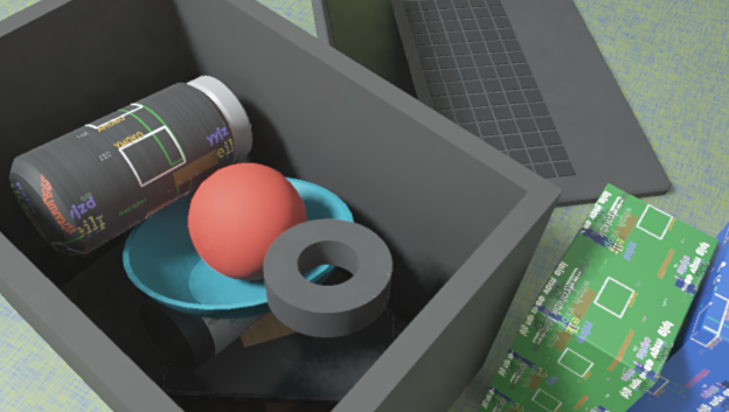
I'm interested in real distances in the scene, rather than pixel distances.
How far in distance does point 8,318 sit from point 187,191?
0.206m

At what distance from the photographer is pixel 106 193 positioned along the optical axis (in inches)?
14.24

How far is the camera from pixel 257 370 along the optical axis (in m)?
0.441

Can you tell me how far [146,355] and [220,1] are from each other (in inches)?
10.28

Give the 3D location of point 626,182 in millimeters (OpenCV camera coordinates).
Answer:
(239, -21, 582)

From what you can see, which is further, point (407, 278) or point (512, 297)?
point (407, 278)

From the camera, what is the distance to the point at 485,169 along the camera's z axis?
0.322 metres

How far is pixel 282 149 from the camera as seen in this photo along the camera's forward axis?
463mm

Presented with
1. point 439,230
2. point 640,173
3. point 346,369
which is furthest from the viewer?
point 640,173

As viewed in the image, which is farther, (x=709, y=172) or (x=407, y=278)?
(x=709, y=172)

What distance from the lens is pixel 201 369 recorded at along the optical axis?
44.4 centimetres

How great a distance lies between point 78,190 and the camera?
1.156 feet

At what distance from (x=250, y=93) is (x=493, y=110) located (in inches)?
10.92

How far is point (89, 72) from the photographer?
422 mm

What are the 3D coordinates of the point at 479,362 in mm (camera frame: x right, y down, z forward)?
(81, 110, 454)

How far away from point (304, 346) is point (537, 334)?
175 millimetres

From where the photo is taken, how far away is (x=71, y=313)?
0.877ft
